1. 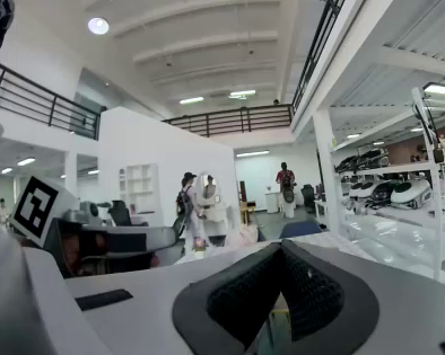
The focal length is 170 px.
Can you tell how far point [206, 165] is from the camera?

4.03m

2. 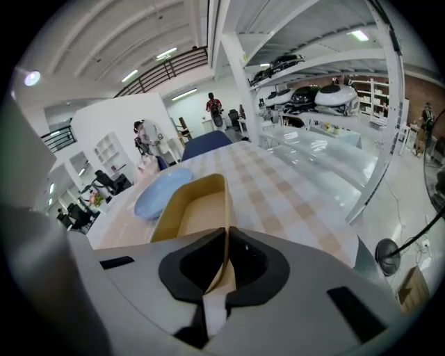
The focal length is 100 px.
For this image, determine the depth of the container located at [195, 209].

0.16m

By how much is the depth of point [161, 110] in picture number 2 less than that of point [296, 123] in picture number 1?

2.05m

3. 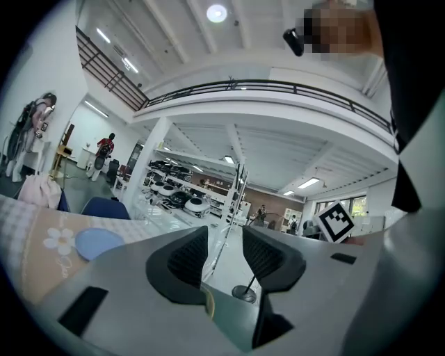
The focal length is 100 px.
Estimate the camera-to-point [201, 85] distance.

2.41m

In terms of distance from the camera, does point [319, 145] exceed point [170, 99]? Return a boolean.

false

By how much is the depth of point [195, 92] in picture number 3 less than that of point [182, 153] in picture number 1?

1.69m

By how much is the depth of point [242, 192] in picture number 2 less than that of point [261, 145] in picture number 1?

5.06m

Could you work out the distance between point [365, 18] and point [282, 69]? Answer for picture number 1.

5.71m

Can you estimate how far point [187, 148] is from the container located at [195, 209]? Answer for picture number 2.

0.64m

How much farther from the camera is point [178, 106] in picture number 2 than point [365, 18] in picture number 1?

3.41m

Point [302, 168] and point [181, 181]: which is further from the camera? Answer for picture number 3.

point [302, 168]

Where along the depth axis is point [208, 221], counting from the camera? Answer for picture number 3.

1.42m

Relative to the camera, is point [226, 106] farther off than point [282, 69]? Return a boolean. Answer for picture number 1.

true

